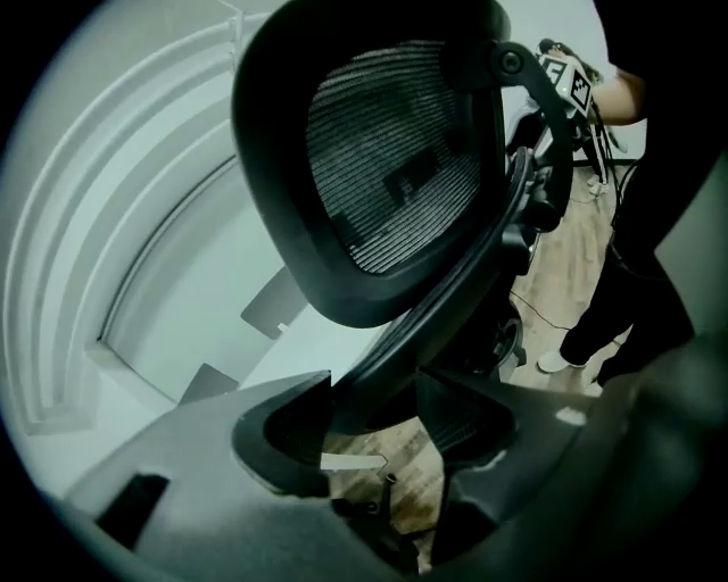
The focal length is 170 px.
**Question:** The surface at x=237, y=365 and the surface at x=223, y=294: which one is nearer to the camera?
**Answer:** the surface at x=237, y=365

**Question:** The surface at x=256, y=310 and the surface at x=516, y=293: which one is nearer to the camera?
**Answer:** the surface at x=256, y=310

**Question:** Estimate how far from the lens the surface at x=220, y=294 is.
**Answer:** 88.1 cm

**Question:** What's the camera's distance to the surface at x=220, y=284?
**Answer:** 87.4 cm

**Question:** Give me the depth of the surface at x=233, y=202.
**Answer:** 84.3 cm

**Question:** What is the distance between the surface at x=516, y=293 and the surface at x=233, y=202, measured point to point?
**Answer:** 192.0 cm

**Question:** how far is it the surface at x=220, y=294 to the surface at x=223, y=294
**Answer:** 2.2 cm

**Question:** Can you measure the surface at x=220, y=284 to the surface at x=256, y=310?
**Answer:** 38.1 cm

